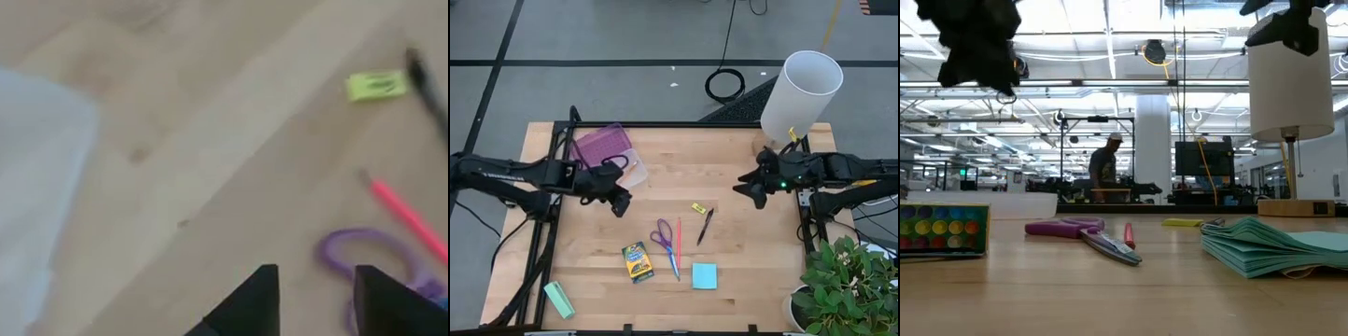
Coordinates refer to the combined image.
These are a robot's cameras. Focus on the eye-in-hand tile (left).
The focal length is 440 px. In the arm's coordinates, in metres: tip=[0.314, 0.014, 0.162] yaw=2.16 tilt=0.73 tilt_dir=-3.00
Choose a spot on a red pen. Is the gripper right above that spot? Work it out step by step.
Red pen: pixel (432, 248)
Where the gripper would land: (195, 320)
Error right in the picture ≈ 0.173 m
Error up in the picture ≈ 0.055 m
Picture right, in the arm's axes = (cos(yaw), sin(yaw)) = (cos(2.16), sin(2.16)) = (-0.556, 0.831)
Picture up, in the arm's axes = (-sin(yaw), cos(yaw)) = (-0.831, -0.556)
Move = error right · picture right + error up · picture up = 0.173 · (-0.556, 0.831) + 0.055 · (-0.831, -0.556) = (-0.142, 0.113) m
New position = tip + move = (0.314, 0.014) + (-0.142, 0.113) = (0.172, 0.127) m
Length of the move = √((-0.142)² + 0.113²) = 0.181 m
Lined up (within 0.02 m)? 0.181 ≥ 0.02, so no
